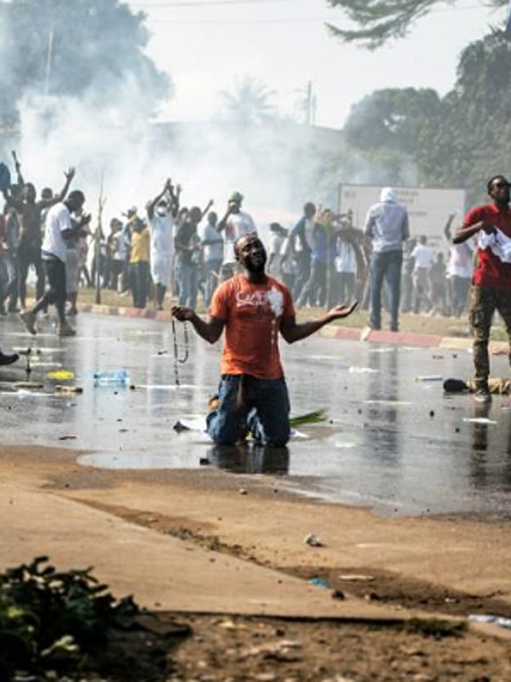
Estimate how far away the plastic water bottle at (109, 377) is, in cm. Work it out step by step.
Opposite edges: (92, 378), (129, 378)
Actual size ~ 34.0 cm
Apparent size = 129 - 92 = 37 px
Focal length ~ 1870 px
Distance from the camera = focal length * actual size / apparent size = 1870 * 34.0 / 37 = 1718.4 cm
